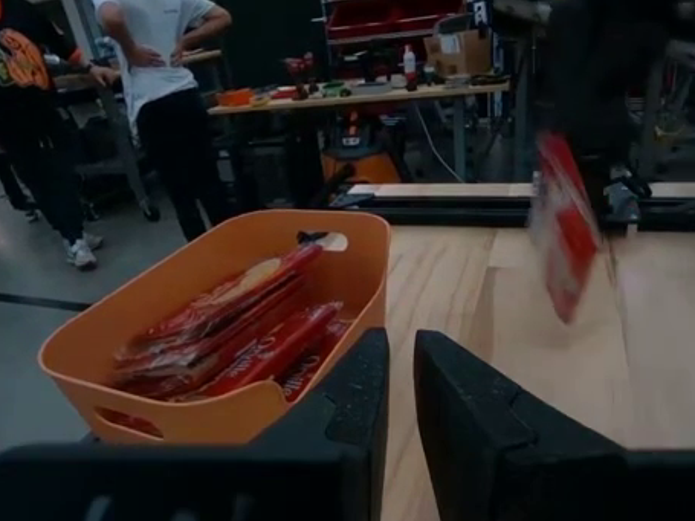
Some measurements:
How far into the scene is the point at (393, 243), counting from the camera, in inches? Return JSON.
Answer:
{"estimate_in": 28.0}
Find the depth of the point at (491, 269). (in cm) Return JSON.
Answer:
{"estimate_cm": 60.4}
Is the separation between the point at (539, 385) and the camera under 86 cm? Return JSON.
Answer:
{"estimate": true}
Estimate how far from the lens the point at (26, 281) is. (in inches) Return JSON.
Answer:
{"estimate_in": 117.1}
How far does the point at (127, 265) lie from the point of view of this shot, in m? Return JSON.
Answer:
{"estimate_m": 2.985}
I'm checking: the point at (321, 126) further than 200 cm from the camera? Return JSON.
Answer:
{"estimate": true}
